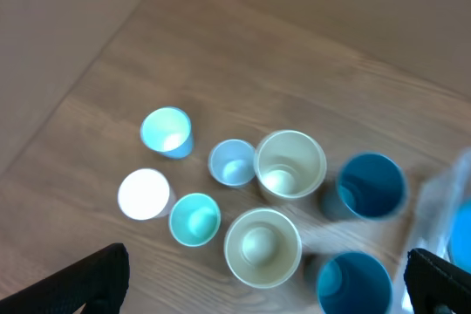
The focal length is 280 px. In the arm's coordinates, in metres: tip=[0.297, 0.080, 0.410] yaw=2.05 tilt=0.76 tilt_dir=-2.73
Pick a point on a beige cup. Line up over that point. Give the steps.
Beige cup: pixel (262, 241)
Spot straight below the gripper: (251, 248)
Error right in the image ≈ 0.018 m
Error up in the image ≈ 0.013 m
Image right, in the arm's axes = (cos(yaw), sin(yaw)) = (cos(2.05), sin(2.05)) = (-0.461, 0.887)
Image up, in the arm's axes = (-sin(yaw), cos(yaw)) = (-0.887, -0.461)
Move = error right × image right + error up × image up = 0.018 × (-0.461, 0.887) + 0.013 × (-0.887, -0.461) = (-0.020, 0.010) m
Goal = tip + move = (0.297, 0.080) + (-0.020, 0.010) = (0.277, 0.090) m
Length of the move = √((-0.020)² + 0.010²) = 0.022 m
Lined up to begin with (within 0.02 m)? 0.022 ≥ 0.02, so no
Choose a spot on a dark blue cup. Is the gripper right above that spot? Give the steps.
Dark blue cup: pixel (366, 193)
Spot straight below the gripper: (251, 248)
Error right in the image ≈ 0.186 m
Error up in the image ≈ 0.091 m
Image right, in the arm's axes = (cos(yaw), sin(yaw)) = (cos(2.05), sin(2.05)) = (-0.461, 0.887)
Image up, in the arm's axes = (-sin(yaw), cos(yaw)) = (-0.887, -0.461)
Move = error right × image right + error up × image up = 0.186 × (-0.461, 0.887) + 0.091 × (-0.887, -0.461) = (-0.166, 0.123) m
Goal = tip + move = (0.297, 0.080) + (-0.166, 0.123) = (0.131, 0.203) m
Length of the move = √((-0.166)² + 0.123²) = 0.207 m
Lined up (within 0.02 m)? 0.207 ≥ 0.02, so no
